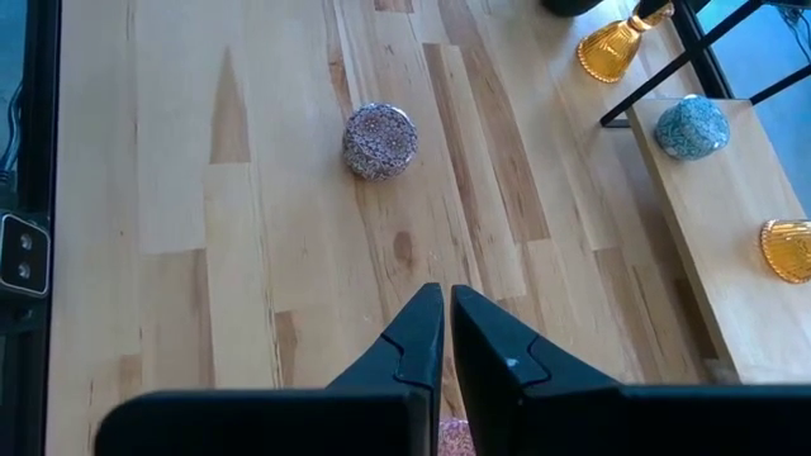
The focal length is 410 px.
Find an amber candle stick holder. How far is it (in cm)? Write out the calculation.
Position in the image: (783, 233)
Endpoints: (785, 221), (785, 280)
Size in the image = 280 - 221 = 59 px
Physical size ≈ 6.2 cm
Depth = focal length * physical size / size in the image = 410 * 6.2 / 59 = 43.1 cm
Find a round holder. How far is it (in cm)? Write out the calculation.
Position in the image: (382, 131)
Endpoints: (379, 104), (379, 180)
Size in the image = 180 - 104 = 76 px
Physical size ≈ 6.5 cm
Depth = focal length * physical size / size in the image = 410 * 6.5 / 76 = 35.1 cm
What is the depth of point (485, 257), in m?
0.382
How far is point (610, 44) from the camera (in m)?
0.488
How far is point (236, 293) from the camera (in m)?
0.307
